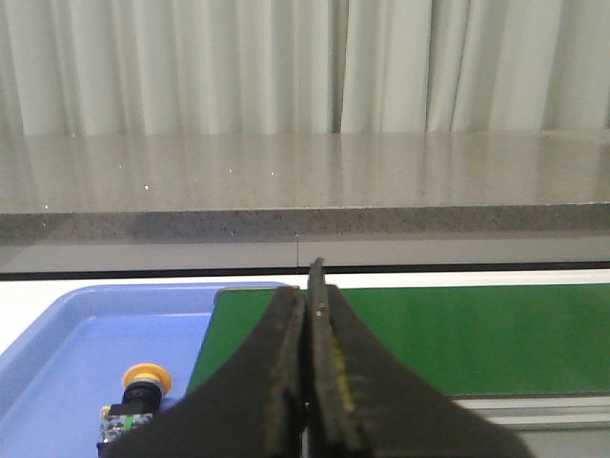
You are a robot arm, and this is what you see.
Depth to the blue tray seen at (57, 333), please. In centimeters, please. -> The camera is 47.0 cm from the blue tray seen at (57, 333).
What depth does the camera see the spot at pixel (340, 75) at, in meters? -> Roughly 1.219 m.
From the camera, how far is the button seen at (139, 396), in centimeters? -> Maybe 35.9 cm.
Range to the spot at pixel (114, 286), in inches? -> Roughly 20.9 in.
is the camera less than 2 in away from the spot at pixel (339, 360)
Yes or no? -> no
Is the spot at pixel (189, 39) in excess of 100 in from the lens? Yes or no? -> no
